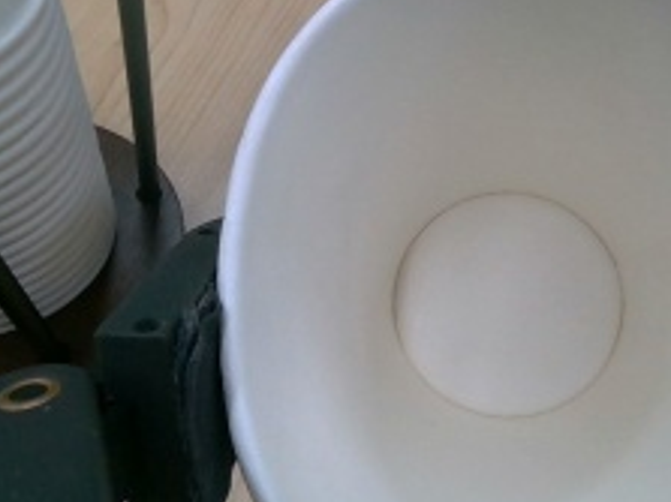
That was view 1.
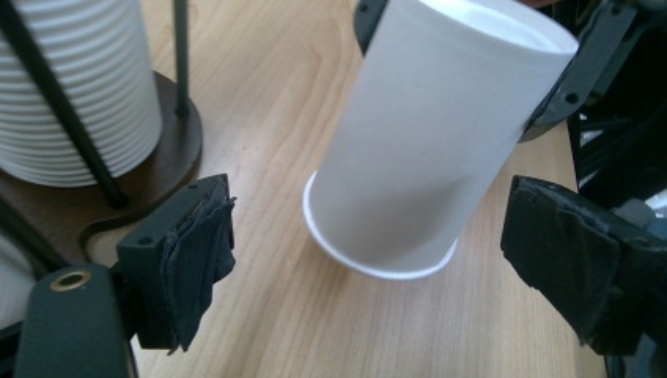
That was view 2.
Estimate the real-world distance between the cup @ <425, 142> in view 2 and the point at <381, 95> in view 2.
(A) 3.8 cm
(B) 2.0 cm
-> B
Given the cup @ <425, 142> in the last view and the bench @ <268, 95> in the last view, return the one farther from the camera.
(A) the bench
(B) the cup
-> A
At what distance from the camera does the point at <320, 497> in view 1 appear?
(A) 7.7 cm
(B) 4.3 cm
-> A
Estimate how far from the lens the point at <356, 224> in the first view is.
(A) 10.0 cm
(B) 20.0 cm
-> A
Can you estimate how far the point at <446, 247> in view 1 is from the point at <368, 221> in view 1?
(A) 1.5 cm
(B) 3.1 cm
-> B
